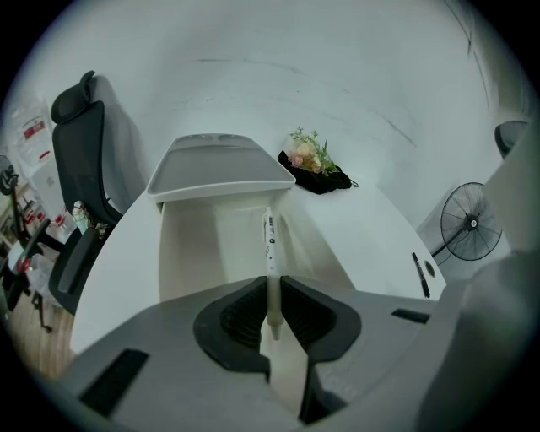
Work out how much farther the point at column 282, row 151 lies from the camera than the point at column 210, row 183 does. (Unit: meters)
0.269 m

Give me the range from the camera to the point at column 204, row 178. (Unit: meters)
0.147 m

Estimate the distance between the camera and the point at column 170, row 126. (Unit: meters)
0.336 m

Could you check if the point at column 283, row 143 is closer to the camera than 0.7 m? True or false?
true

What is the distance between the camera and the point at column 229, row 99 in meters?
0.315 m

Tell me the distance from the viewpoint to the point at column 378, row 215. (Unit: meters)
0.373 m

